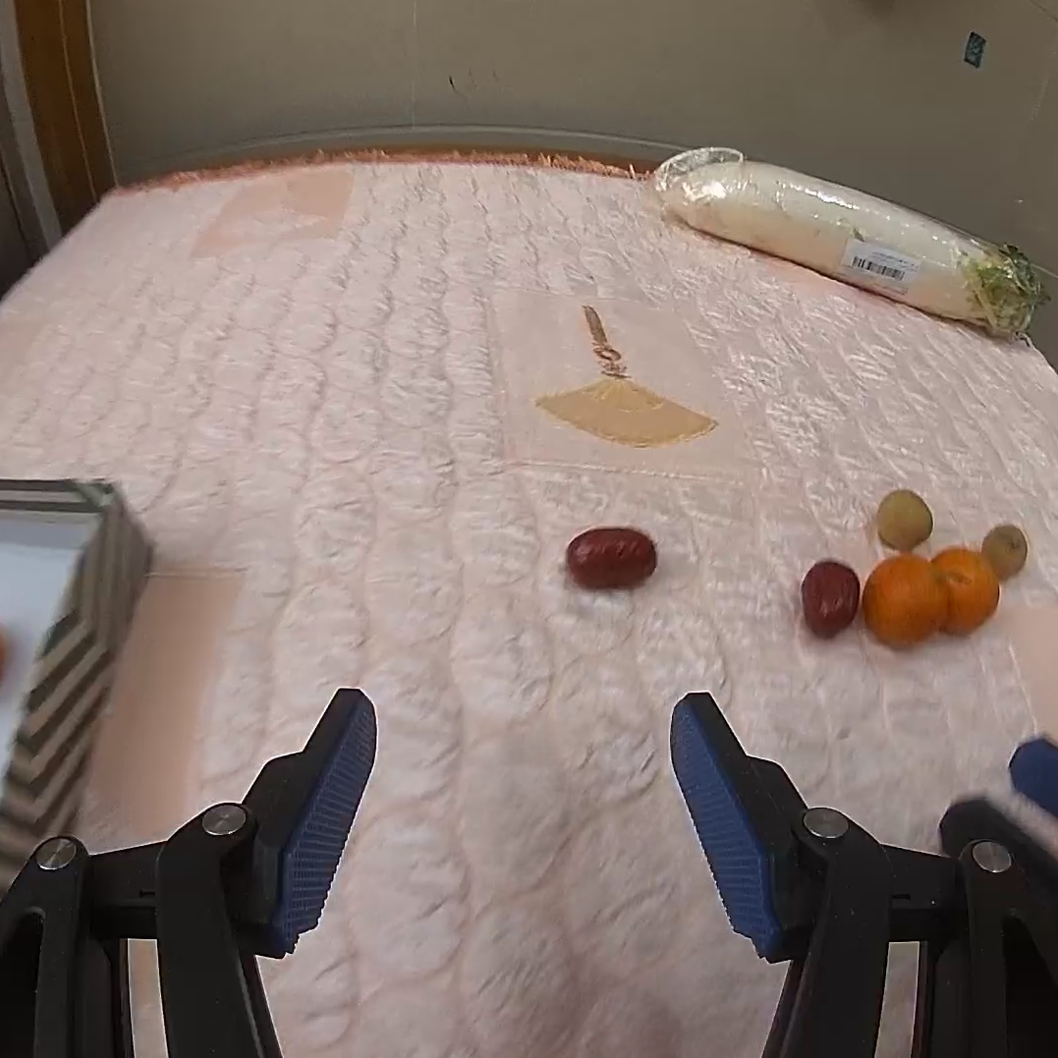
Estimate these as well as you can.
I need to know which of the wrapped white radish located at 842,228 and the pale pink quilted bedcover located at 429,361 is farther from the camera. The wrapped white radish.
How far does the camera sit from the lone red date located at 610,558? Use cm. 18.5 cm.
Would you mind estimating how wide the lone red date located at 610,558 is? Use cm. 2.0 cm.
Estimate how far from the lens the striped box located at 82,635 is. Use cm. 13.8 cm.
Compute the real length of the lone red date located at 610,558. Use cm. 2.9 cm.
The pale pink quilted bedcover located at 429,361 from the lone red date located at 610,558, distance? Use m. 0.133 m.
